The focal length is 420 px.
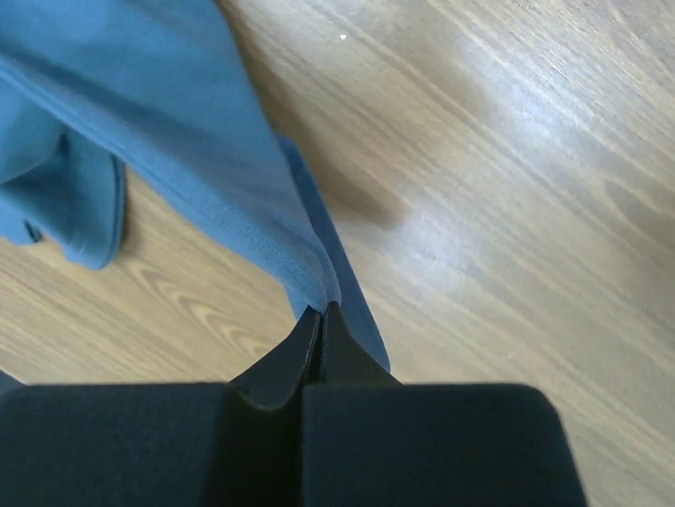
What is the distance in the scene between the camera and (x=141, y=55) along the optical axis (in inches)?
7.66

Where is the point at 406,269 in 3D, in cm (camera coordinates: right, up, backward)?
(3.7, -0.7, -23.4)

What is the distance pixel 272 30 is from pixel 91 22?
87 millimetres

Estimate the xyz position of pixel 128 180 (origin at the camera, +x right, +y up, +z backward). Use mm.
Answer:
(-123, 44, -240)

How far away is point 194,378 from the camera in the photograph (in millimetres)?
307

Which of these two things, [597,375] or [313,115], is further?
[597,375]

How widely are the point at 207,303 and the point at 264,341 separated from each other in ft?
0.147

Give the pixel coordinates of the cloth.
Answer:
[211,158]

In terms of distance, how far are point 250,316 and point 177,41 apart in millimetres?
160

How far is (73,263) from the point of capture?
27.8 cm

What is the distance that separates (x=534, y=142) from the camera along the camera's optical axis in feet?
0.629

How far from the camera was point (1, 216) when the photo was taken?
256 mm

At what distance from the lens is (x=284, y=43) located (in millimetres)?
192

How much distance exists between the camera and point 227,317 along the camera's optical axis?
0.274 m

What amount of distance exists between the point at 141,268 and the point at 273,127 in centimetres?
13.3

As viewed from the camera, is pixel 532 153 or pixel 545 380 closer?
pixel 532 153

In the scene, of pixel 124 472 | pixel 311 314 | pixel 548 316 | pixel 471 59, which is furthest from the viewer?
pixel 548 316

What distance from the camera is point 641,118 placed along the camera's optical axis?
18.0 centimetres
